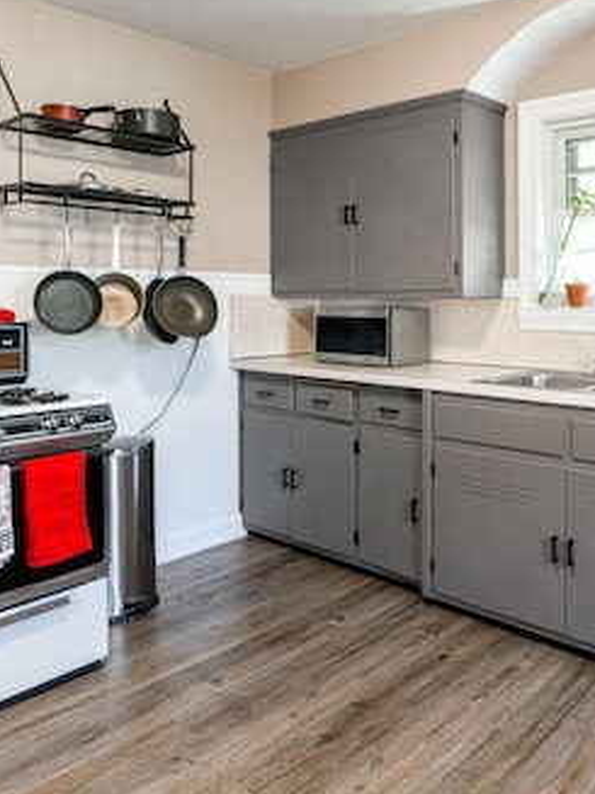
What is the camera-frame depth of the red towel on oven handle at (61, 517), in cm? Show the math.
Edge pixels: (53, 454), (60, 565)
Actual span across the line of sight ≈ 35.3 cm
Apparent span = √((60 − 53)² + (565 − 454)²) = 111 px
Focal length ≈ 750 px
Depth = focal length × actual span / apparent span = 750 × 35.3 / 111 = 238.5 cm
